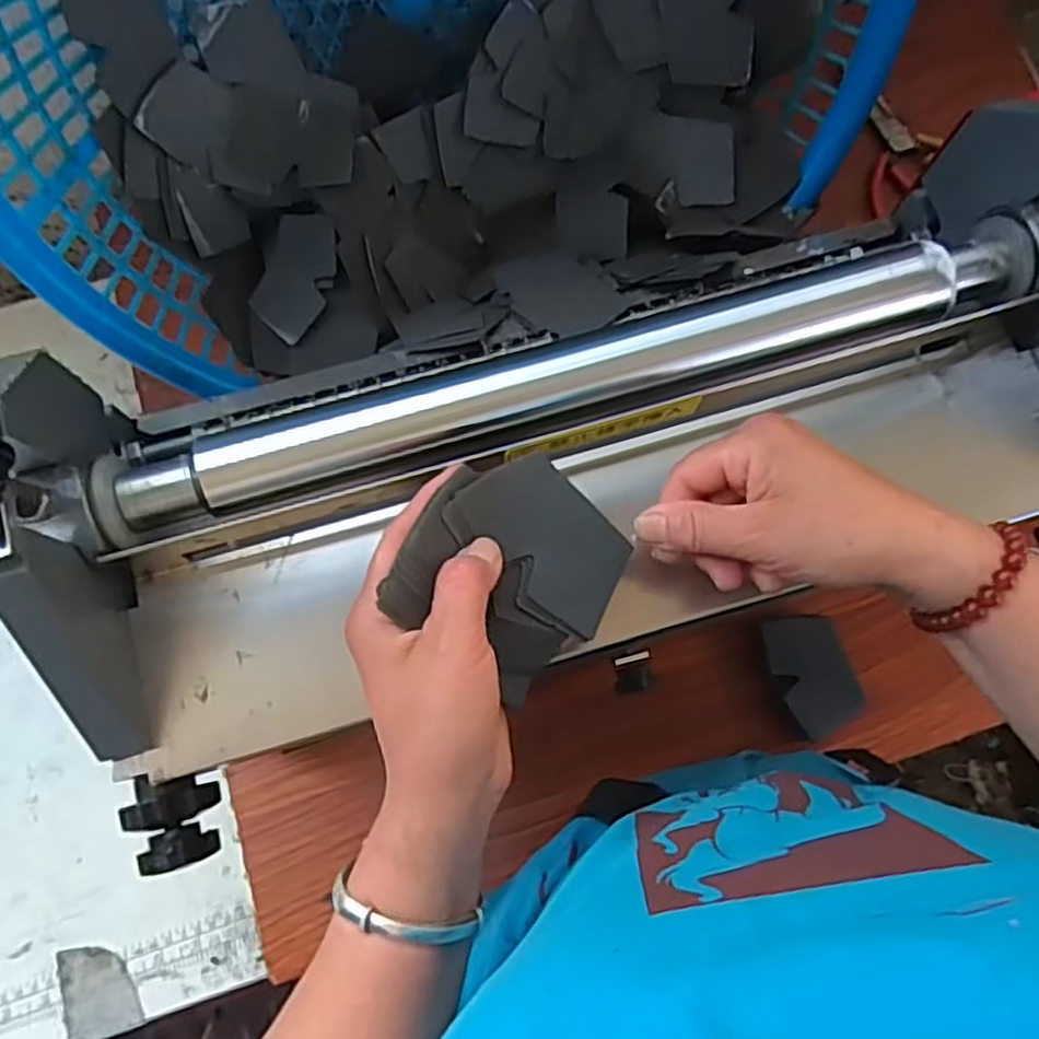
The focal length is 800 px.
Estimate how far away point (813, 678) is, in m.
0.554
